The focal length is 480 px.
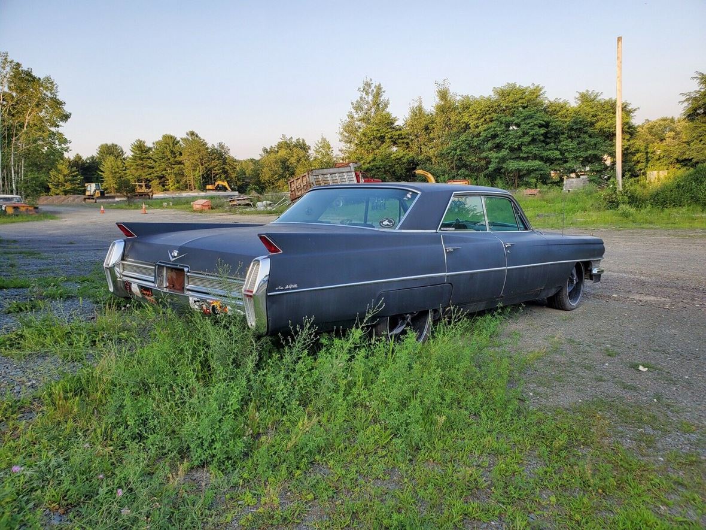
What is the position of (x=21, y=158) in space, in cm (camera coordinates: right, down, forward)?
(-2434, -781, 3528)

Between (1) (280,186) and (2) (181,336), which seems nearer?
(2) (181,336)

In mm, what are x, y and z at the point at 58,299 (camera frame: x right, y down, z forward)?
(-2930, 339, 4781)

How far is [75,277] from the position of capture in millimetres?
6285

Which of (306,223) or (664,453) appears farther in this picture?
(306,223)

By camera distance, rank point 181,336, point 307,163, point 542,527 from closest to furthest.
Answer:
point 542,527
point 181,336
point 307,163

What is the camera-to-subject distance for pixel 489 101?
1457 inches

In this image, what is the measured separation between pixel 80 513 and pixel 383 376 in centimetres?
164

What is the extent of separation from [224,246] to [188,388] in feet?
3.24

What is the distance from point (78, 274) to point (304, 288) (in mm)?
5175

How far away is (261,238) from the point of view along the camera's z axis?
2.78m

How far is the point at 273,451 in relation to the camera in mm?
2281

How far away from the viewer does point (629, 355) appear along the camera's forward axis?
3920 millimetres

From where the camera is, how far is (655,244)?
11.9 meters

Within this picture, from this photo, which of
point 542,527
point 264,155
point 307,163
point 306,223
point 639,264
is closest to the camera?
point 542,527

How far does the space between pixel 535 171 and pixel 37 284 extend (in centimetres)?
3341

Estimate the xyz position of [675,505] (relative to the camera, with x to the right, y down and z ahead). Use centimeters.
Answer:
(137, 102, 204)

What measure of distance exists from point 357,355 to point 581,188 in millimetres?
24100

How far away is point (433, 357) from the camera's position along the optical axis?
321cm

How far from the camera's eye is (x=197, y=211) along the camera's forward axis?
104 ft

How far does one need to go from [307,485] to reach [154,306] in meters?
2.14

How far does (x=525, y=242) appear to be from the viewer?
461 cm

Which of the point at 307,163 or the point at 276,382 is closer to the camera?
the point at 276,382
